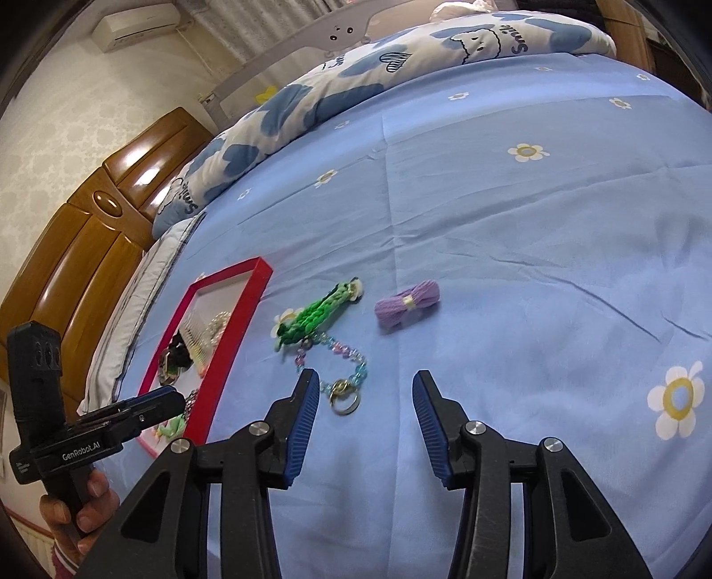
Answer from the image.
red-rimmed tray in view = YES
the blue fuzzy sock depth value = Blue fuzzy sock not visible
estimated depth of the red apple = Red apple not visible
